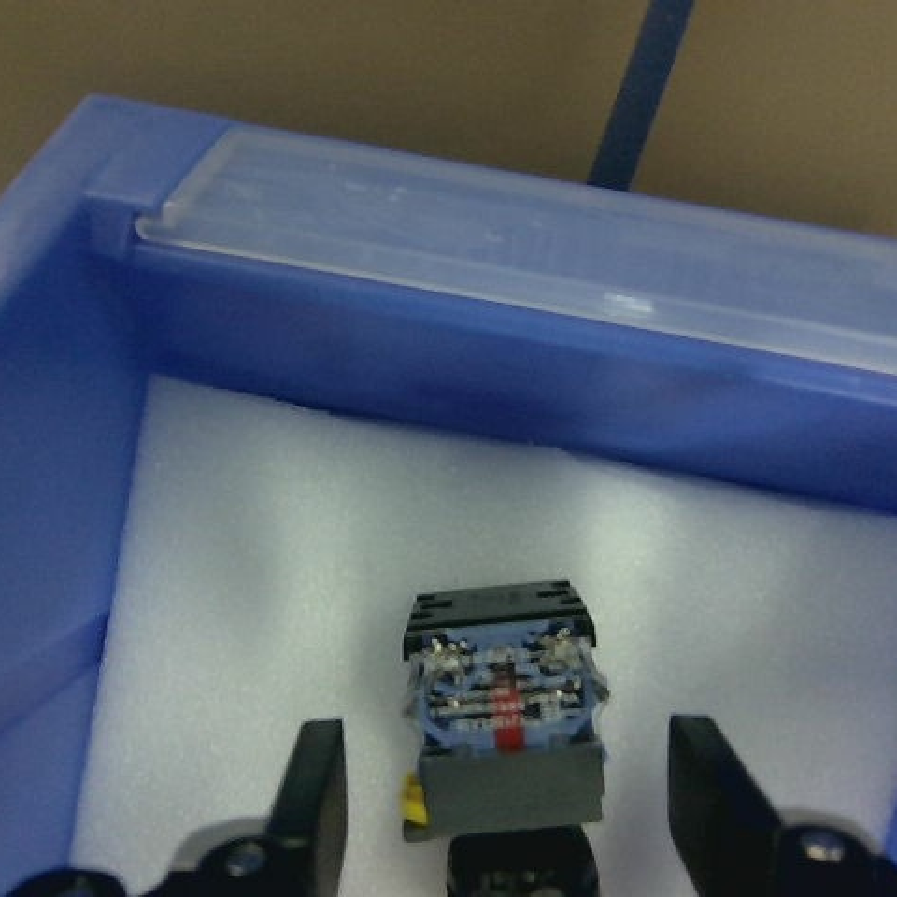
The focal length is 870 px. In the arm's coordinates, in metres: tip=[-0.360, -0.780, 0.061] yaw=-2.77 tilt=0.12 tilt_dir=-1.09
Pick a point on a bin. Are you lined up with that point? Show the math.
Bin: at (797, 359)
Spot straight below the gripper: (505, 761)
Error right in the picture ≈ 0.049 m
Error up in the picture ≈ 0.072 m
Picture right, in the arm's axes = (cos(yaw), sin(yaw)) = (cos(-2.77), sin(-2.77)) = (-0.932, -0.363)
Picture up, in the arm's axes = (-sin(yaw), cos(yaw)) = (0.363, -0.932)
Move = error right * picture right + error up * picture up = 0.049 * (-0.932, -0.363) + 0.072 * (0.363, -0.932) = (-0.020, -0.085) m
Target = tip + move = (-0.360, -0.780) + (-0.020, -0.085) = (-0.380, -0.865) m
Length of the move = sqrt((-0.020)^2 + (-0.085)^2) = 0.087 m
Lined up (within 0.02 m)? 0.087 >= 0.02, so no
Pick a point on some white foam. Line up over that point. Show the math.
White foam: at (290, 527)
Spot straight below the gripper: (505, 761)
Error right in the picture ≈ -0.043 m
Error up in the picture ≈ 0.043 m
Picture right, in the arm's axes = (cos(yaw), sin(yaw)) = (cos(-2.77), sin(-2.77)) = (-0.932, -0.363)
Picture up, in the arm's axes = (-sin(yaw), cos(yaw)) = (0.363, -0.932)
Move = error right * picture right + error up * picture up = -0.043 * (-0.932, -0.363) + 0.043 * (0.363, -0.932) = (0.056, -0.024) m
Target = tip + move = (-0.360, -0.780) + (0.056, -0.024) = (-0.304, -0.804) m
Length of the move = sqrt(0.056^2 + (-0.024)^2) = 0.061 m
Lined up already (within 0.02 m)? 0.061 >= 0.02, so no
